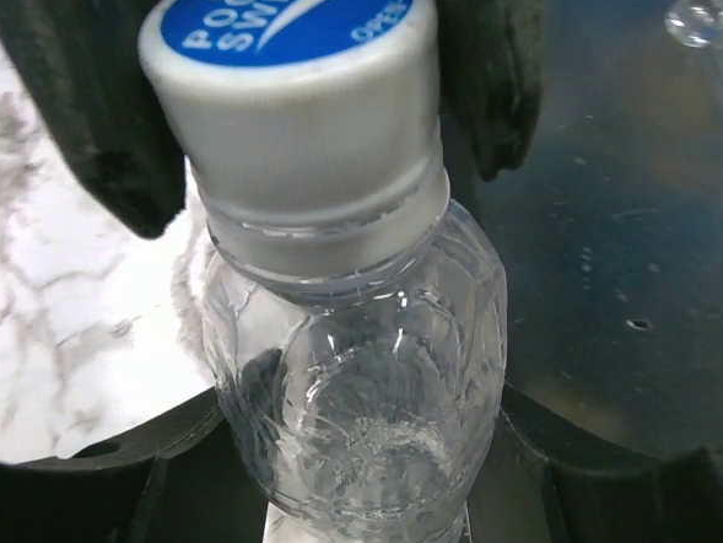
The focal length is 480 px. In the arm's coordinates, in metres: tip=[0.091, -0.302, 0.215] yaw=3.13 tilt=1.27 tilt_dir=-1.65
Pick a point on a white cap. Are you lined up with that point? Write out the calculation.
White cap: at (301, 101)
Going straight down, the gripper lands at: (369, 358)
Offset right in the picture ~ -0.027 m
Offset up in the picture ~ -0.008 m, after correcting for the viewing angle (in raw pixels, the point is above the landing spot)
Picture right, in the arm's axes = (cos(yaw), sin(yaw)) = (cos(3.13), sin(3.13)) = (-1.000, 0.012)
Picture up, in the arm's axes = (-sin(yaw), cos(yaw)) = (-0.012, -1.000)
Move = offset right * picture right + offset up * picture up = -0.027 * (-1.000, 0.012) + (-0.008) * (-0.012, -1.000) = (0.027, 0.008) m
Goal = tip + move = (0.091, -0.302) + (0.027, 0.008) = (0.118, -0.294) m
Length of the move = sqrt(0.027**2 + 0.008**2) = 0.028 m
Lined up (within 0.02 m)? 0.028 >= 0.02, so no
